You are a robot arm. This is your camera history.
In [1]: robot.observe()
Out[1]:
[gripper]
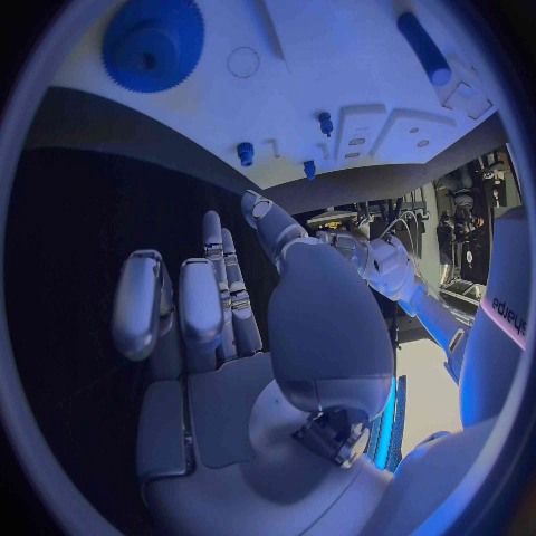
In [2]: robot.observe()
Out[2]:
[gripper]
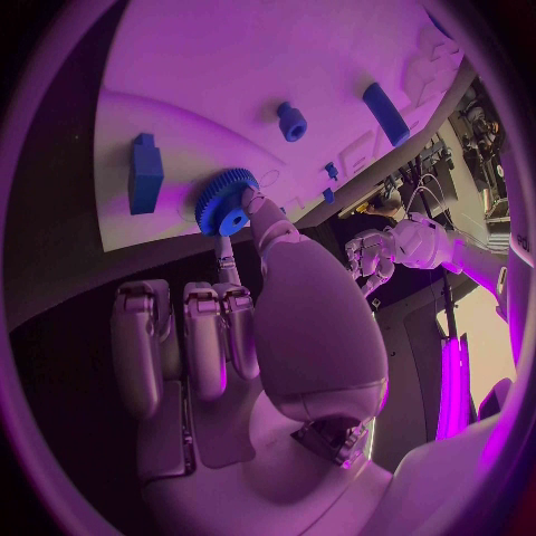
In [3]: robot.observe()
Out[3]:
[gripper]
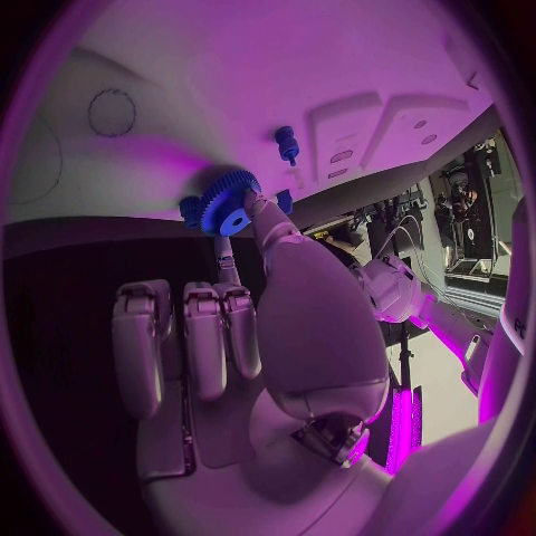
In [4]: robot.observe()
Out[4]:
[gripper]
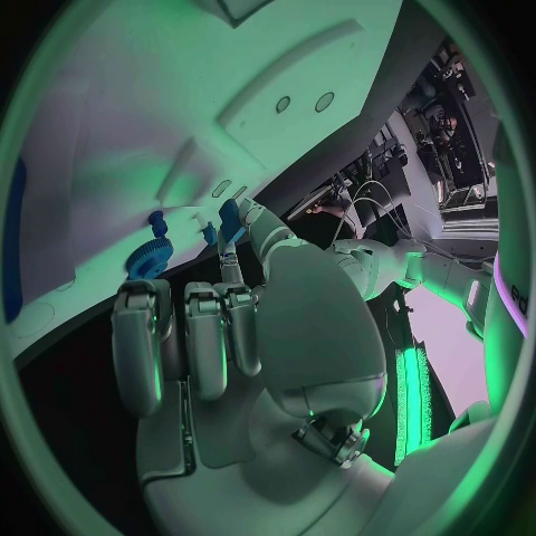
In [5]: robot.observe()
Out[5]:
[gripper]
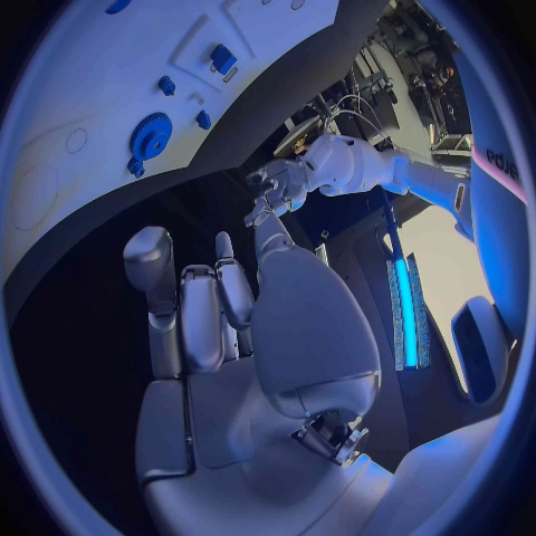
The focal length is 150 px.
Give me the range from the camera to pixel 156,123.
4.7 inches
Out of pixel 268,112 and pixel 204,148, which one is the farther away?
pixel 268,112
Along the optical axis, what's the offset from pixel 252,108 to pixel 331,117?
29.2 inches
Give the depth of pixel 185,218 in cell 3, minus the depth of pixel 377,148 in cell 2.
-1.5 inches
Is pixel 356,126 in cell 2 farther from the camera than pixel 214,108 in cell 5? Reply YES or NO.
NO
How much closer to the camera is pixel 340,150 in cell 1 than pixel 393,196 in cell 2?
38.0 inches
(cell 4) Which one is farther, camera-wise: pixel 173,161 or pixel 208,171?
pixel 208,171
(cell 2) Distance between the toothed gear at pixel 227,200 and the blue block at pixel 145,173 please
2.9 inches
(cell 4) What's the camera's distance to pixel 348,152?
12.6 inches
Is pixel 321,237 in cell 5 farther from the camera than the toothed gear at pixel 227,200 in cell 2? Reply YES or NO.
YES
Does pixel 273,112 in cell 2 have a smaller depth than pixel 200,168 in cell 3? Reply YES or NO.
YES
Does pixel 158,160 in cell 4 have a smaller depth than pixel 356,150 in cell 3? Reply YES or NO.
YES
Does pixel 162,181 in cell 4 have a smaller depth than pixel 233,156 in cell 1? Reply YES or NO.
YES
